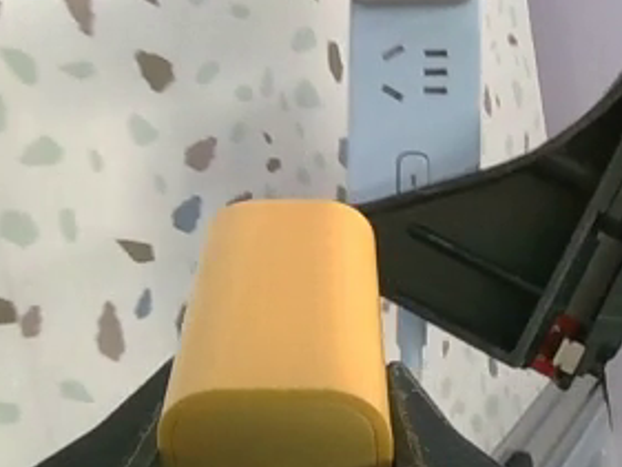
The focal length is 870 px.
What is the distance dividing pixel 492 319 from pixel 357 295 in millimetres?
148

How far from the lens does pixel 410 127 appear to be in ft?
0.923

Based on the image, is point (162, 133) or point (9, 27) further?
point (162, 133)

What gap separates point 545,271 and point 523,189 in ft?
0.085

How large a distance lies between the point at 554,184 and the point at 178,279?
0.149 meters

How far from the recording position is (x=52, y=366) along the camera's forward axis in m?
0.285

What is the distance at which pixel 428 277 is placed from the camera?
0.270 meters

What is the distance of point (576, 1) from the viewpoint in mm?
681

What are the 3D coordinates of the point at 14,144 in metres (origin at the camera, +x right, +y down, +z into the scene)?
(-0.094, -0.028, 0.277)

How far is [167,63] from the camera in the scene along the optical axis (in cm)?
33.6

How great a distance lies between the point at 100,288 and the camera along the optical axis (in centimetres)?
30.3

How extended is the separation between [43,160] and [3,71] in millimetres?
31

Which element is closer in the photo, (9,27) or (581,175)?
(581,175)

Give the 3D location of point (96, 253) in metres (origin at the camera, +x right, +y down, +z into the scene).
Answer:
(-0.074, 0.007, 0.302)

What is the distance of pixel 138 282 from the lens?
0.318 m

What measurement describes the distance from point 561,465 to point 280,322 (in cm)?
59.7

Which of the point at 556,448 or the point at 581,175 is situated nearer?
the point at 581,175

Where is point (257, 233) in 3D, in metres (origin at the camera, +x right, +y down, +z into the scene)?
(-0.008, 0.000, 0.139)

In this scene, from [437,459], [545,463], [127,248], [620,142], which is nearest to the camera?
[437,459]

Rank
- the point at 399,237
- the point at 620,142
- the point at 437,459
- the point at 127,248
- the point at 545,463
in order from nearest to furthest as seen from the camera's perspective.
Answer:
the point at 437,459, the point at 620,142, the point at 399,237, the point at 127,248, the point at 545,463

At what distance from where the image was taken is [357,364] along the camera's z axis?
0.110 meters

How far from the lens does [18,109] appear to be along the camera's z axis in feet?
0.916
